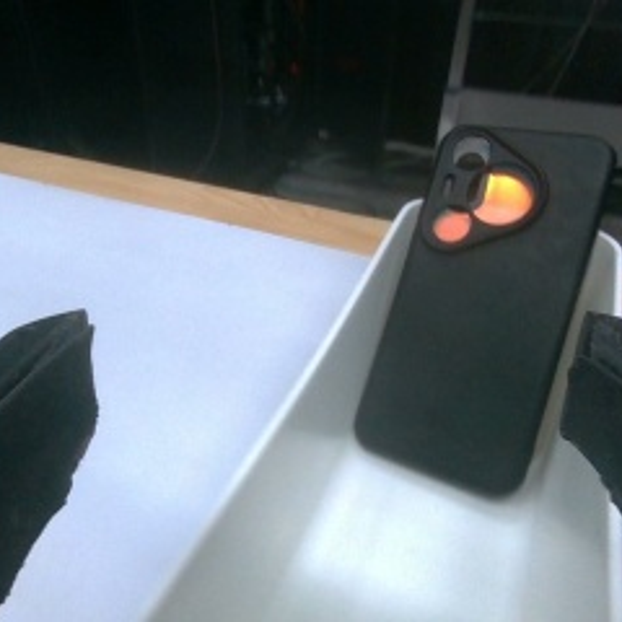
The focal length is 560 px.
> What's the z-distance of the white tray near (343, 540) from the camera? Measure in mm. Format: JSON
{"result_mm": 238}
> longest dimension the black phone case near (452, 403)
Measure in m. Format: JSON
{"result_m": 0.16}
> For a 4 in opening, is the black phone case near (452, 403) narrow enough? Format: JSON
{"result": true}
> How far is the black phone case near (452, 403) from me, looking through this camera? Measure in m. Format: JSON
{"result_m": 0.25}
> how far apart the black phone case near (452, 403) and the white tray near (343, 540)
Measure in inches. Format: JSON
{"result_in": 3}
